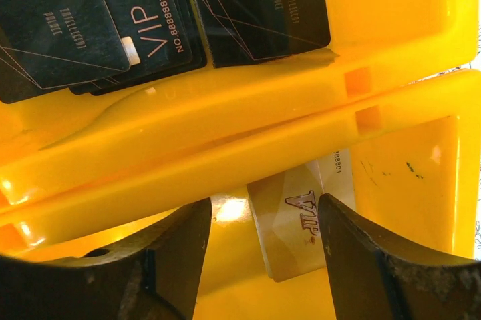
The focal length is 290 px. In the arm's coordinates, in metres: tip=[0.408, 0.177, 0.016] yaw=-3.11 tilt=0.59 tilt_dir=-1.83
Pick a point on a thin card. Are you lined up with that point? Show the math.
Thin card: at (47, 39)
Going straight down, the gripper lands at: (263, 198)
Error right in the image ~ -0.086 m
Error up in the image ~ 0.077 m
Image right, in the arm's axes = (cos(yaw), sin(yaw)) = (cos(-3.11), sin(-3.11)) = (-1.000, -0.032)
Image up, in the arm's axes = (-sin(yaw), cos(yaw)) = (0.032, -1.000)
Move = error right * image right + error up * image up = -0.086 * (-1.000, -0.032) + 0.077 * (0.032, -1.000) = (0.088, -0.074) m
Target = tip + move = (0.408, 0.177) + (0.088, -0.074) = (0.496, 0.103) m
Length of the move = sqrt(0.088**2 + (-0.074)**2) = 0.115 m
Lined up (within 0.02 m)? 0.115 >= 0.02, so no
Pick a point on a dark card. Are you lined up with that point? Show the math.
Dark card: at (259, 31)
Going straight down, the gripper lands at: (263, 198)
Error right in the image ~ -0.001 m
Error up in the image ~ 0.080 m
Image right, in the arm's axes = (cos(yaw), sin(yaw)) = (cos(-3.11), sin(-3.11)) = (-1.000, -0.032)
Image up, in the arm's axes = (-sin(yaw), cos(yaw)) = (0.032, -1.000)
Move = error right * image right + error up * image up = -0.001 * (-1.000, -0.032) + 0.080 * (0.032, -1.000) = (0.004, -0.080) m
Target = tip + move = (0.408, 0.177) + (0.004, -0.080) = (0.412, 0.097) m
Length of the move = sqrt(0.004**2 + (-0.080)**2) = 0.080 m
Lined up (within 0.02 m)? 0.080 >= 0.02, so no
